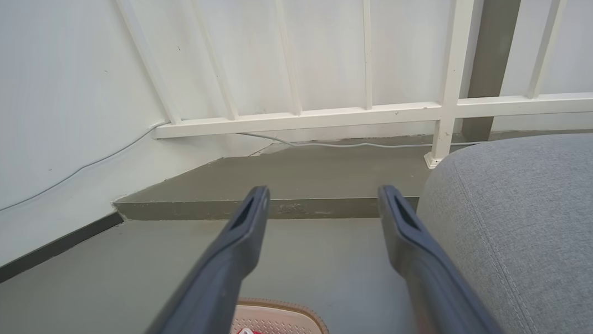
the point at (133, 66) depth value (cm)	78
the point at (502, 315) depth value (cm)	22
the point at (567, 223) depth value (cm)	23
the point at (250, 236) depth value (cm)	9
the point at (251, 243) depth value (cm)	9
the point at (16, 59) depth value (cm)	65
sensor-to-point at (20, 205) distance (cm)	76
